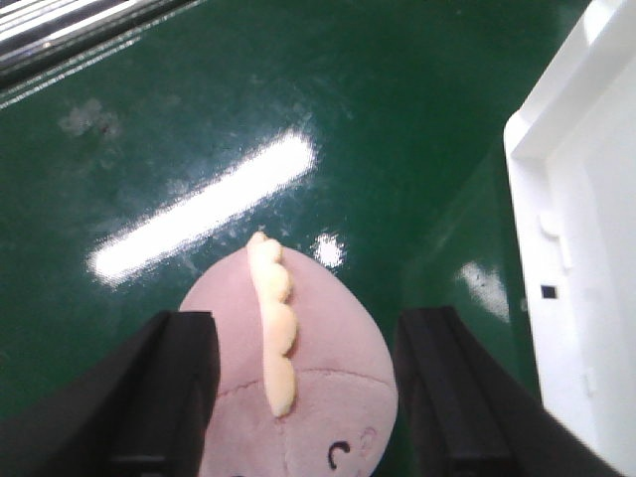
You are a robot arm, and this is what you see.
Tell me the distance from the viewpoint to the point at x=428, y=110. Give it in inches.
11.2 in
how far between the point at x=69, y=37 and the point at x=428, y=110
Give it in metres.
0.228 m
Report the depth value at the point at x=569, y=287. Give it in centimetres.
22.9 cm
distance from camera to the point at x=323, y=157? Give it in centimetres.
27.0 cm
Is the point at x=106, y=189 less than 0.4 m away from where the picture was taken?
Yep
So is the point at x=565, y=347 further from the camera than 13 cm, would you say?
Yep
